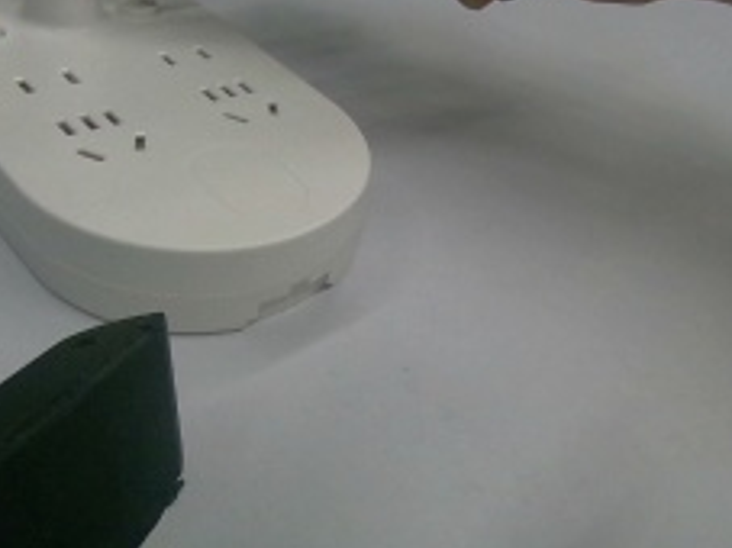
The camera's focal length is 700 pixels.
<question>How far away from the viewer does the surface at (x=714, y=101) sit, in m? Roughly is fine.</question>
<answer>0.37m</answer>
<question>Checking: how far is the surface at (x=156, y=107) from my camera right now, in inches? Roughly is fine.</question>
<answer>9in</answer>
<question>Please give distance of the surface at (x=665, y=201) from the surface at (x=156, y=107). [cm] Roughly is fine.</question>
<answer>20cm</answer>
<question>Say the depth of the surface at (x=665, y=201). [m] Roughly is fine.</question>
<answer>0.28m</answer>
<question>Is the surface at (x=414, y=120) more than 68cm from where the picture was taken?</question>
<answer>no</answer>
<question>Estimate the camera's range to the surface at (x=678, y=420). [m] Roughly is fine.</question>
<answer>0.19m</answer>
